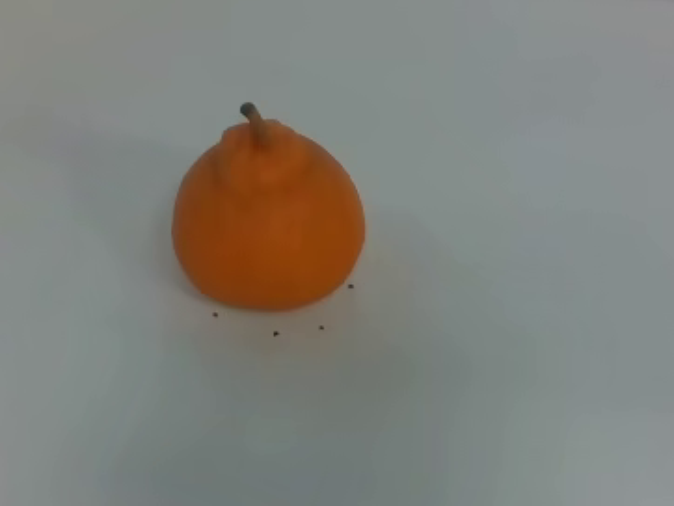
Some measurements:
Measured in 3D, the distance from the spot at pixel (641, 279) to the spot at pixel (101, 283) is 25.1 cm.
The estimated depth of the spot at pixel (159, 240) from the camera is 53.6 cm.
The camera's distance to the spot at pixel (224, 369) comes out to 48.2 cm.
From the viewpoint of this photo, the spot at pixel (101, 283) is 51.3 cm away.
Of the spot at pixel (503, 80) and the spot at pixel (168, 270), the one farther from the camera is the spot at pixel (503, 80).
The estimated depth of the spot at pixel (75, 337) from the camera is 48.9 cm.
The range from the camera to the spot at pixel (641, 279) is 54.0 cm.
